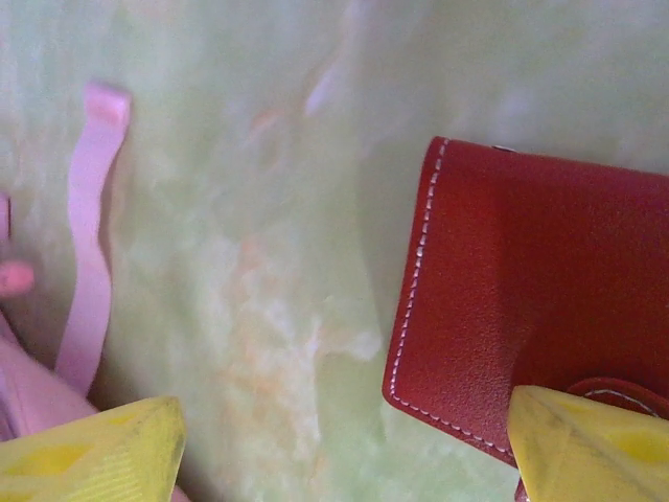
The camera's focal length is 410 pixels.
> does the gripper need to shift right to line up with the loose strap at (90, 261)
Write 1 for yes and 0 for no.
0
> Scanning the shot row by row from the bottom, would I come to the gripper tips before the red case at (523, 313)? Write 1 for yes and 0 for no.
1
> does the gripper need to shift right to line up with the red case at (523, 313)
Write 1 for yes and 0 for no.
1
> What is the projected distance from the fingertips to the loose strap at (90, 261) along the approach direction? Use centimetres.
10.0 centimetres
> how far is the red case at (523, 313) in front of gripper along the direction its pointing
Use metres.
0.011 metres
